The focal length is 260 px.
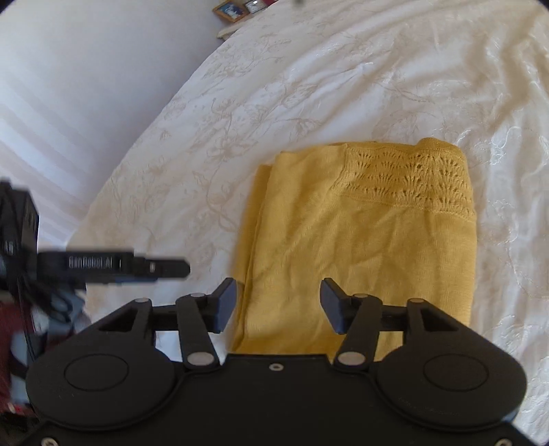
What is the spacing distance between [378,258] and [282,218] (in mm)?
101

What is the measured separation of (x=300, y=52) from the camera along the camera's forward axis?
1.350ft

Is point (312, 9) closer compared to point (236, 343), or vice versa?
point (236, 343)

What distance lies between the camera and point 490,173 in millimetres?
171

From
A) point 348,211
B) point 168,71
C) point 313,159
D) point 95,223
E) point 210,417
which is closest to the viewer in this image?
point 210,417

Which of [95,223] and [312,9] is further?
[312,9]

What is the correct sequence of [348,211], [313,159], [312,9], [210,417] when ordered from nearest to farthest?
[210,417], [348,211], [313,159], [312,9]

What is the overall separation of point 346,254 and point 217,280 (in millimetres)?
134

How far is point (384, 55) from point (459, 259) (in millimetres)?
336

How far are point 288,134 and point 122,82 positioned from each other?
111.6cm

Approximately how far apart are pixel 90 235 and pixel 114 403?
1.625ft

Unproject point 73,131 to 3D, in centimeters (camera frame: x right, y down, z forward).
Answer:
(-89.6, -41.3, 79.4)

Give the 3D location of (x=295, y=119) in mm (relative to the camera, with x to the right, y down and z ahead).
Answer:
(23, -143, 322)

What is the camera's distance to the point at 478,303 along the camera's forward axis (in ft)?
0.458

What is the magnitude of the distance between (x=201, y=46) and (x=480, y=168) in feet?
5.096

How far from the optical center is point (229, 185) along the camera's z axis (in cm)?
31.9

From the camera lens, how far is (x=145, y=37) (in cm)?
89.4

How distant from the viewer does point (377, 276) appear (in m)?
0.178

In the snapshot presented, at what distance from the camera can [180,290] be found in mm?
273

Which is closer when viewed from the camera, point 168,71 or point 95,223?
point 95,223

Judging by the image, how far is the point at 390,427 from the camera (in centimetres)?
3.4

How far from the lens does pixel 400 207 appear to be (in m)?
0.179

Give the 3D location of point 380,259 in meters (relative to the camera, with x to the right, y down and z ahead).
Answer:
(0.077, 0.026, 0.180)
